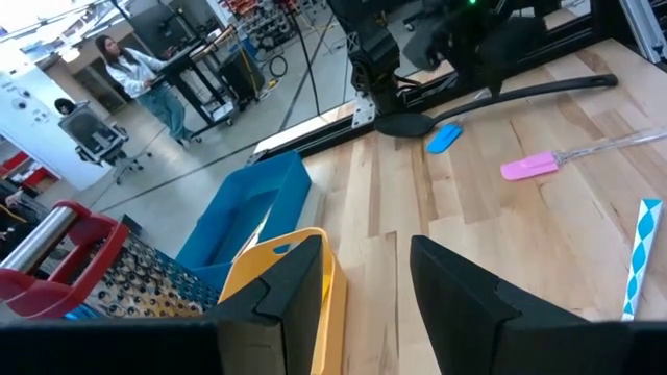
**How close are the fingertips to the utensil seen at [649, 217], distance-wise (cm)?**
about 32.6cm

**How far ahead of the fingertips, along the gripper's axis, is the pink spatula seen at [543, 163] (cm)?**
about 29.6cm

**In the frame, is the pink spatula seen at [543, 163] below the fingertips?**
no

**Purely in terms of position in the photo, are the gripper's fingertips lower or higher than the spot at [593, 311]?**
higher

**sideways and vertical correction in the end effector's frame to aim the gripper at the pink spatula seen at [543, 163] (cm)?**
right 23.8cm, down 5.1cm

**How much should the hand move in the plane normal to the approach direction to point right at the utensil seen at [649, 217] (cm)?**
right 26.7cm, down 6.8cm

